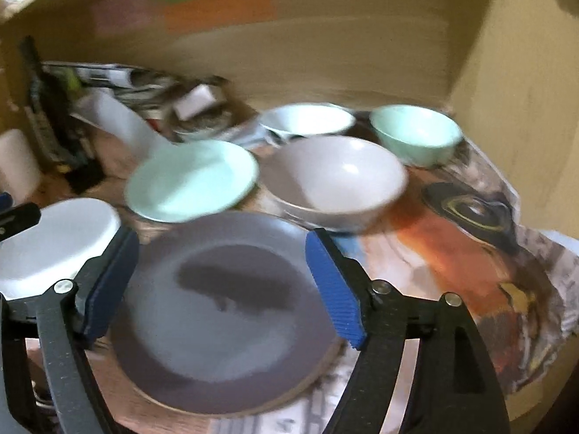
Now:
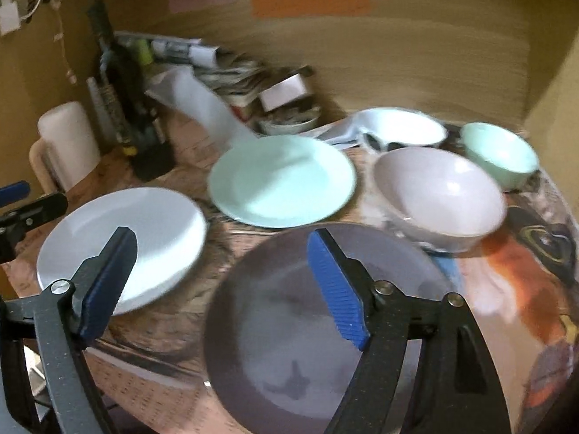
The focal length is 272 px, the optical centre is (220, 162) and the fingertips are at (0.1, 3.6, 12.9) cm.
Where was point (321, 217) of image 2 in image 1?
[221, 210]
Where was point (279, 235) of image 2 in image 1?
[181, 228]
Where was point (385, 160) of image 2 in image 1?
[282, 152]
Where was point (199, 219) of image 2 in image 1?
[115, 221]
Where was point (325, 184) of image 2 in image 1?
[231, 180]
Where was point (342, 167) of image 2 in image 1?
[246, 164]
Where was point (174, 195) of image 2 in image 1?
[97, 203]
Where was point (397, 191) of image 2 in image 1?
[295, 180]
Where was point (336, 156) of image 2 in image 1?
[241, 154]
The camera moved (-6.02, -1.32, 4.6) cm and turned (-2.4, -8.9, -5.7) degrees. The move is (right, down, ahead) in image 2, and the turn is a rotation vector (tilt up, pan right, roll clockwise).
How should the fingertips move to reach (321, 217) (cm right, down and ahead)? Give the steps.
In image 1: (221, 210)
Lens distortion: too large to triangulate
Depth ≈ 25.4 cm
Right of the camera ≈ 10.1 cm
Down from the camera ≈ 5.6 cm
From the fingertips = (right, down, depth) - fingertips = (10.1, 5.6, 25.4) - (0.1, 3.6, 12.9) = (10.0, 2.0, 12.5) cm
Between the fingers? no
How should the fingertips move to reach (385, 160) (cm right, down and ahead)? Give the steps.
In image 1: (282, 152)
Lens distortion: too large to triangulate
Depth ≈ 25.9 cm
Right of the camera ≈ 18.1 cm
Down from the camera ≈ -0.2 cm
From the fingertips = (right, down, depth) - fingertips = (18.1, -0.2, 25.9) - (0.1, 3.6, 12.9) = (18.0, -3.8, 13.0) cm
Between the fingers? no
